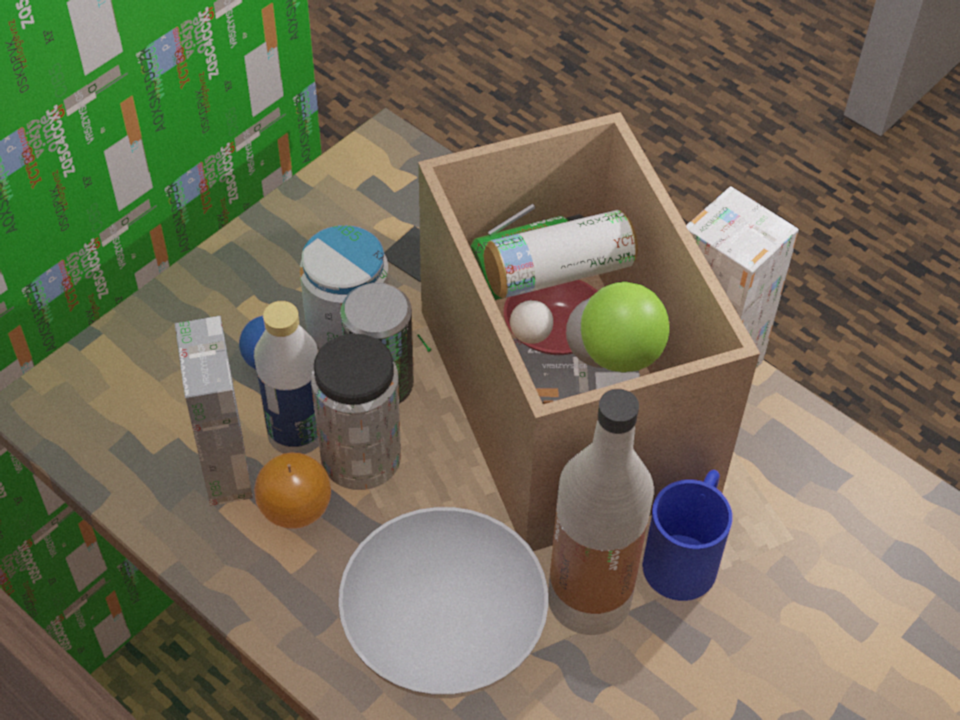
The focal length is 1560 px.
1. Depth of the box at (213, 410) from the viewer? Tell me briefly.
1.34 m from the camera.
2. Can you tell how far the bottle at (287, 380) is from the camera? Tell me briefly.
1.39 m, roughly.
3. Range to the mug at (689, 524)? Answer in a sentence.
The depth is 1.42 m.
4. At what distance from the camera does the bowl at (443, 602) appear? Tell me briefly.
Looks like 1.39 m.
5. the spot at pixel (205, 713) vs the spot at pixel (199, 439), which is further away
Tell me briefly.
Probably the spot at pixel (205, 713).
